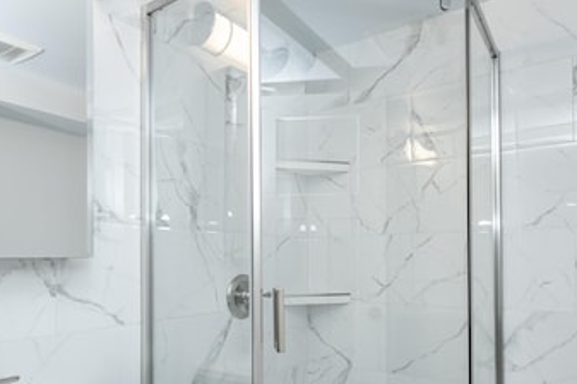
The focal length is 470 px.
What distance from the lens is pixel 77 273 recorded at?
1333 millimetres

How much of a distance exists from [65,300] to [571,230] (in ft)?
5.35

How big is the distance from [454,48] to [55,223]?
1.31m

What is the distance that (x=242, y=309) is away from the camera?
4.01 feet

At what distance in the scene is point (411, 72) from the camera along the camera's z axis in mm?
1722

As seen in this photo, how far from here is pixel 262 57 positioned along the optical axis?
4.34 ft

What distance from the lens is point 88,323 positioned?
1.33 m

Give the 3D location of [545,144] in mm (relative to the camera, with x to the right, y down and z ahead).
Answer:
(944, -168, 1686)

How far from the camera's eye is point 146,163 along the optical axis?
60.7 inches

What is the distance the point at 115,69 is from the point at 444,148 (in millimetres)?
1071

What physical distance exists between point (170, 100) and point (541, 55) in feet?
4.37

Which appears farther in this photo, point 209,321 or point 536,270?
point 536,270

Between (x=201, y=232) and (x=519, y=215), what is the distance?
1158mm

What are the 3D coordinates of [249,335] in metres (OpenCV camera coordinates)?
(-0.10, 0.37, 1.19)

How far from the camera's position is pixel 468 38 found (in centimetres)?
158

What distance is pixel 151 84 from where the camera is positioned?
1583 mm

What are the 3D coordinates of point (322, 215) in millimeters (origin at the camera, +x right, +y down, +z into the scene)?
(127, 88, 1660)

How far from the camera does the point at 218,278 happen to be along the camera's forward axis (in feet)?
4.34

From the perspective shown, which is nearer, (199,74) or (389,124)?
(199,74)

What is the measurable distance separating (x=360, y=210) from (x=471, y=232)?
41 centimetres
